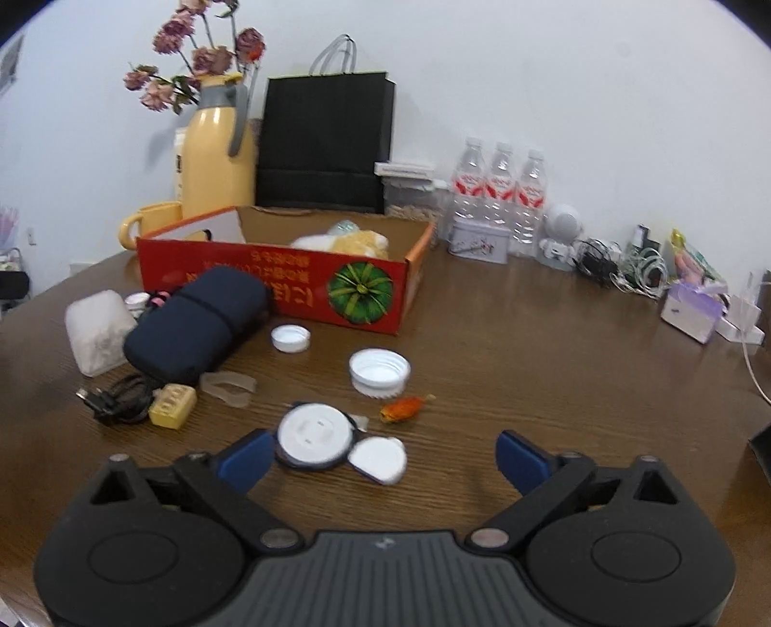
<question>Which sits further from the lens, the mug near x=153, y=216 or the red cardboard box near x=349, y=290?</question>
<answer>The mug is further.</answer>
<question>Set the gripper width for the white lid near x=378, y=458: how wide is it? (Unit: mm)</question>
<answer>Looks like 30 mm.</answer>
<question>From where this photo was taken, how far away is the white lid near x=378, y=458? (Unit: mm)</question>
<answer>182 mm from the camera.</answer>
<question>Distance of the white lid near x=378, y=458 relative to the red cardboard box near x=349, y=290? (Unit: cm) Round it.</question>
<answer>My estimate is 17 cm.</answer>
